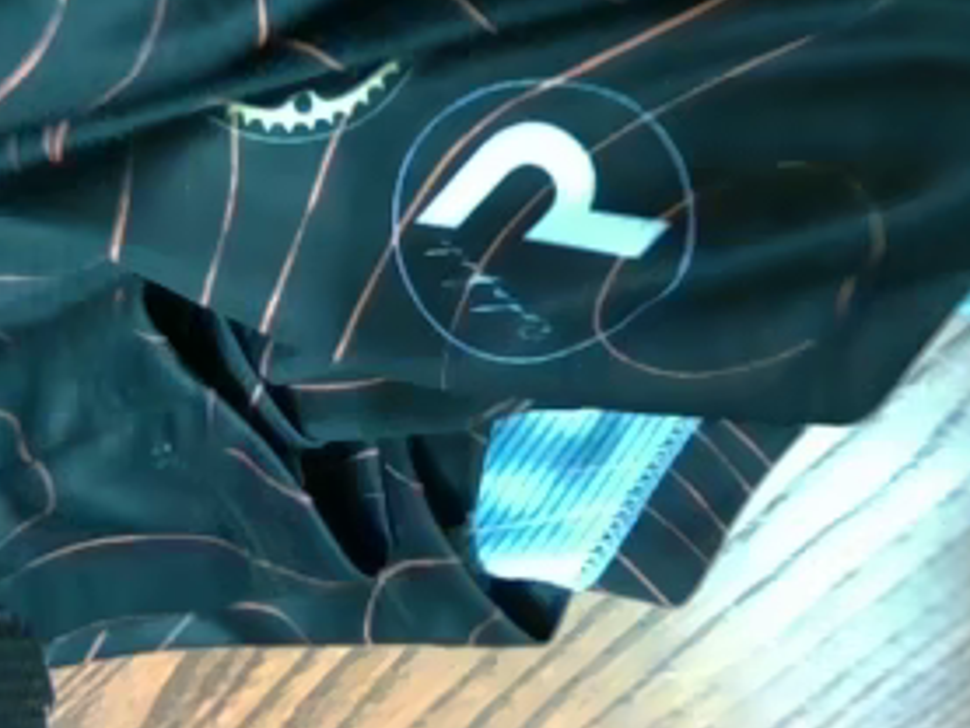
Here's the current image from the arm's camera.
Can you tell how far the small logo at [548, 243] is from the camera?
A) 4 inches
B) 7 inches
B

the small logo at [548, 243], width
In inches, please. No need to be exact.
2 inches.

